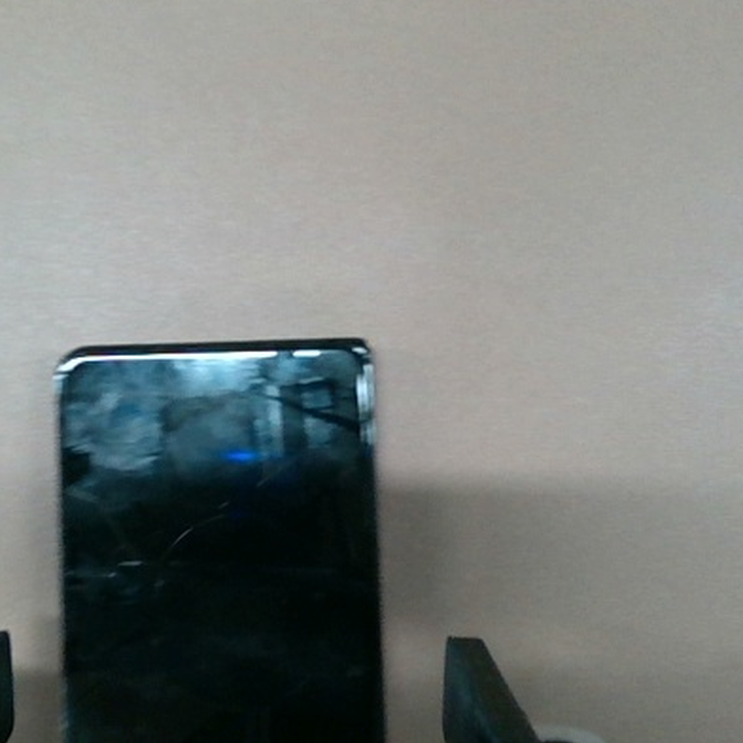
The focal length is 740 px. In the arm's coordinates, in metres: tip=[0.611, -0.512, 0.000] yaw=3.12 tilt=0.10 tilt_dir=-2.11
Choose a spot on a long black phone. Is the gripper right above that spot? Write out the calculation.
Long black phone: pixel (220, 537)
Where the gripper would land: (230, 652)
Gap right in the picture ~ -0.002 m
Gap up in the picture ~ 0.028 m
Picture right, in the arm's axes = (cos(yaw), sin(yaw)) = (cos(3.12), sin(3.12)) = (-1.000, 0.022)
Picture up, in the arm's axes = (-sin(yaw), cos(yaw)) = (-0.022, -1.000)
Move = gap right * picture right + gap up * picture up = -0.002 * (-1.000, 0.022) + 0.028 * (-0.022, -1.000) = (0.001, -0.028) m
New position = tip + move = (0.611, -0.512) + (0.001, -0.028) = (0.612, -0.540) m
Distance to move = sqrt(0.001**2 + (-0.028)**2) = 0.028 m
Lined up (within 0.02 m)? 0.028 >= 0.02, so no
